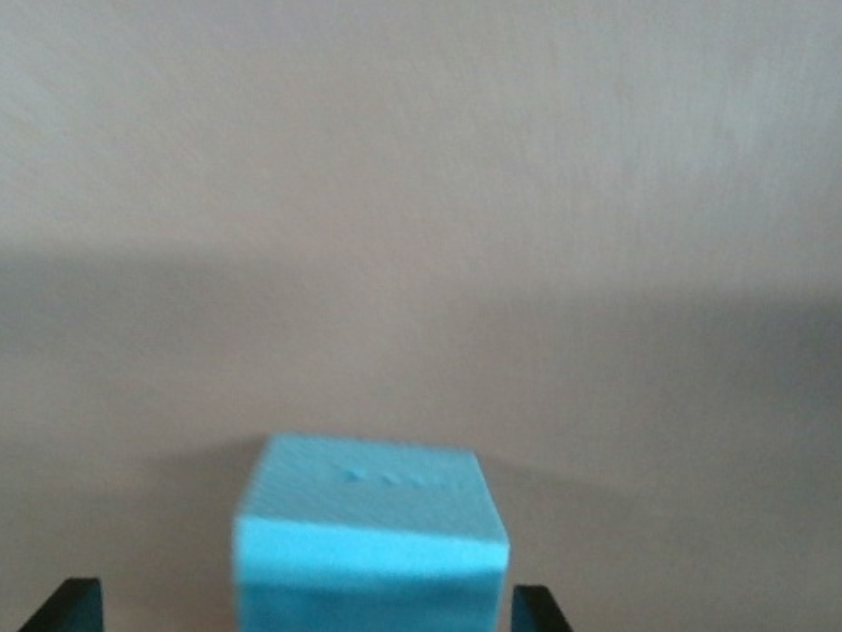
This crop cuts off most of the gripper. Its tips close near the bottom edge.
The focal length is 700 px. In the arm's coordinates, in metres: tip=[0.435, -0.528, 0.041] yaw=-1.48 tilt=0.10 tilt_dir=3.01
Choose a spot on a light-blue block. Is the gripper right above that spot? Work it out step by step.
Light-blue block: at (372, 548)
Going straight down, the gripper lands at: (308, 620)
Gap right in the picture ≈ 0.015 m
Gap up in the picture ≈ 0.023 m
Picture right, in the arm's axes = (cos(yaw), sin(yaw)) = (cos(-1.48), sin(-1.48)) = (0.091, -0.996)
Picture up, in the arm's axes = (-sin(yaw), cos(yaw)) = (0.996, 0.091)
Move = gap right · picture right + gap up · picture up = 0.015 · (0.091, -0.996) + 0.023 · (0.996, 0.091) = (0.024, -0.013) m
Goal = tip + move = (0.435, -0.528) + (0.024, -0.013) = (0.459, -0.541) m
Length of the move = √(0.024² + (-0.013)²) = 0.027 m
Lined up (within 0.02 m)? 0.027 ≥ 0.02, so no
